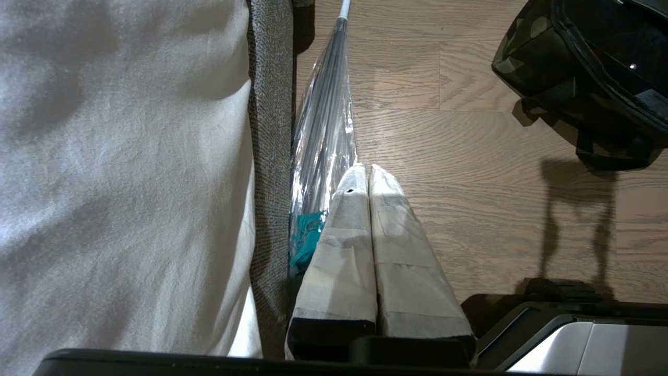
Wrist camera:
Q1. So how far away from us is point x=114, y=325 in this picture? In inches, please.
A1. The camera is 4.8 in from point x=114, y=325.

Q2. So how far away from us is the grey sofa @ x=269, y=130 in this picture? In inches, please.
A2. The camera is 13.7 in from the grey sofa @ x=269, y=130.

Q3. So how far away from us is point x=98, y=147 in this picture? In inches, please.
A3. The camera is 4.5 in from point x=98, y=147.

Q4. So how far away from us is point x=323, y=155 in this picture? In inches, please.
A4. The camera is 22.8 in from point x=323, y=155.

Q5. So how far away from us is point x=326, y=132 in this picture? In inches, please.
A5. The camera is 23.4 in from point x=326, y=132.

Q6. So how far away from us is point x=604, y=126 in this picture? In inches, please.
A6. The camera is 20.6 in from point x=604, y=126.

